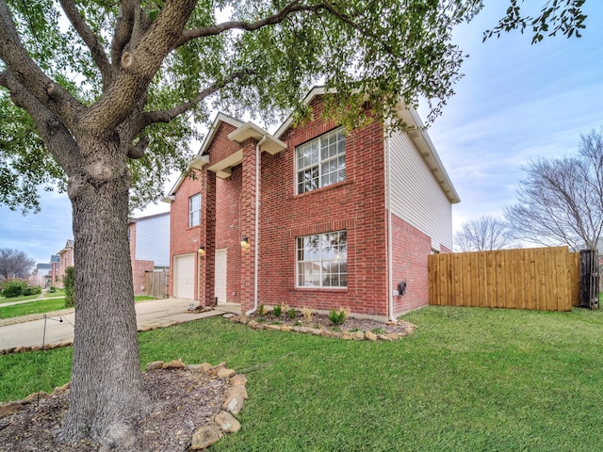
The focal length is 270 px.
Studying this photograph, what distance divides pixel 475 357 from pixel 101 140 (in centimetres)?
561

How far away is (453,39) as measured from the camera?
4180 mm

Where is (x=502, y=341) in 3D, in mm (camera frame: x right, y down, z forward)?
(3668, 2105, 4961)

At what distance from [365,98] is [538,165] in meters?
15.0

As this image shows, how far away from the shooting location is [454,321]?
6648 mm

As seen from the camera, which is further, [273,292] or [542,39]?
[273,292]

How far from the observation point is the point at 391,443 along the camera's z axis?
2.22 m

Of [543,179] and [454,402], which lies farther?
[543,179]

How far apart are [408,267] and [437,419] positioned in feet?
18.9

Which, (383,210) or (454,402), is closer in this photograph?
(454,402)

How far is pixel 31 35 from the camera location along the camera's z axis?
535 centimetres

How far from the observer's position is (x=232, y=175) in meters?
11.1

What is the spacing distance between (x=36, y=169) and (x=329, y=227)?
24.6 feet

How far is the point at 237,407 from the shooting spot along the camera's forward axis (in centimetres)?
273

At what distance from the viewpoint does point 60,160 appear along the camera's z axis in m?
2.73

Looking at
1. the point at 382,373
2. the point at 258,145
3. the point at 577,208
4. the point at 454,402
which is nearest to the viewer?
the point at 454,402

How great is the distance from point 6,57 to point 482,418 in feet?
18.0

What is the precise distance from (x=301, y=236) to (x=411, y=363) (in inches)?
190

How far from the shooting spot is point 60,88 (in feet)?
8.62

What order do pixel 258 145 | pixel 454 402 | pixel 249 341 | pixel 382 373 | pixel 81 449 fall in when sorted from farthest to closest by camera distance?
pixel 258 145 > pixel 249 341 > pixel 382 373 > pixel 454 402 > pixel 81 449

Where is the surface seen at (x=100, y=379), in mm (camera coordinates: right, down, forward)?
(-1804, 1373, 2439)

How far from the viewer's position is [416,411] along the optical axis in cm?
267

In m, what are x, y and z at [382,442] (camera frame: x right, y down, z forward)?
(0.66, 1.77, 2.23)
